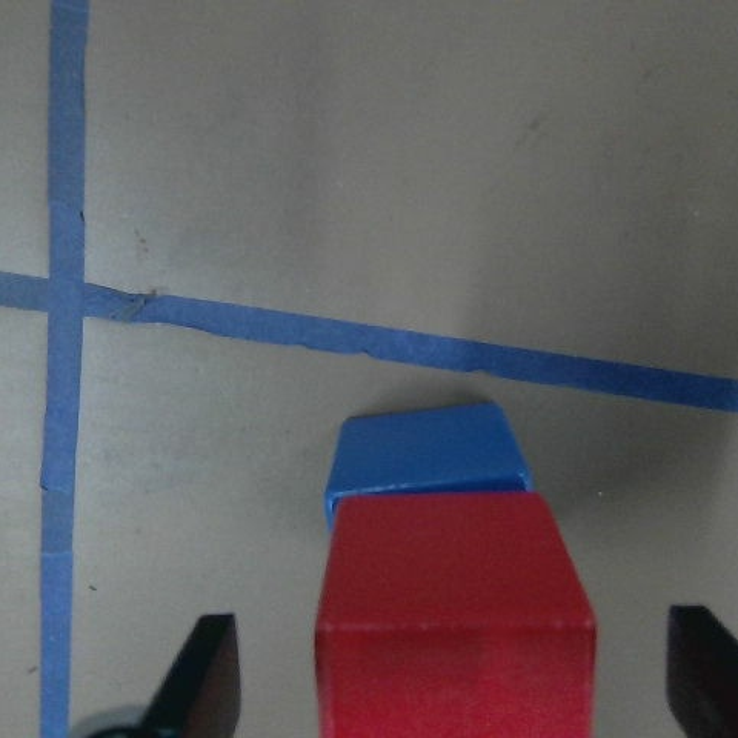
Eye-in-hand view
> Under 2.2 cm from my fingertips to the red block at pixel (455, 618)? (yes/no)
no
